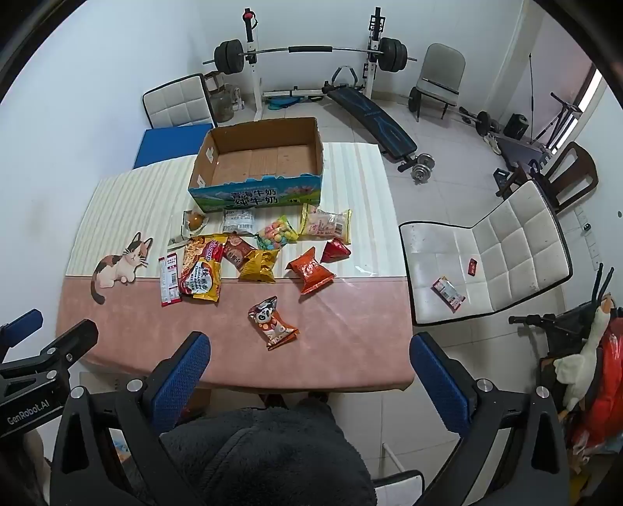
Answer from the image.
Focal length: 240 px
How far do you reckon the surface at [349, 155] is from the surface at [240, 138], in centimeters?
It's about 35.4cm.
What's the depth of the surface at [150, 347] in this frame, in centimeters?
Maybe 49.5cm.
Along the viewing direction, how far away is the surface at [415, 139], in centimeters?
The depth is 170.5cm.
How far off is the surface at [349, 155] from whoever took this picture, in centimeters?
Maybe 71.1cm.
Compute the depth of the surface at [231, 215] in camera coordinates. [centimeters]
Close to 61.0cm.
I'm wondering how far the surface at [415, 139] is from the surface at [150, 347]. [centimeters]
About 218.3cm.
What's the camera depth reading for the surface at [245, 350], in centimeters?
It's 49.8cm away.
Depth ordering question: the surface at [222, 271] in front of the surface at [240, 138] relative to the camera?
yes
